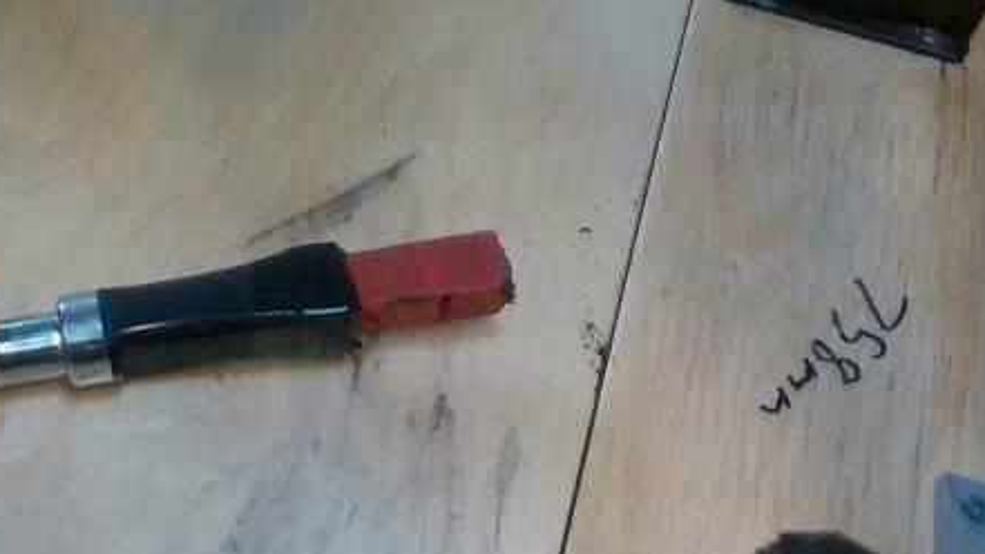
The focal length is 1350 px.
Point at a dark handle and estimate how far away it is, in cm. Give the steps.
Position in the image: (289, 302)
Edge pixels: (106, 335), (353, 294)
Apparent size = sqrt((353 - 106)**2 + (335 - 294)**2) = 250 px
Real size ~ 6.9 cm
Depth = focal length * real size / apparent size = 1350 * 6.9 / 250 = 37.3 cm
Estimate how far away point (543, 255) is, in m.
0.43
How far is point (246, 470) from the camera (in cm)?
37.8
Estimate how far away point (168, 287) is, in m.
0.38
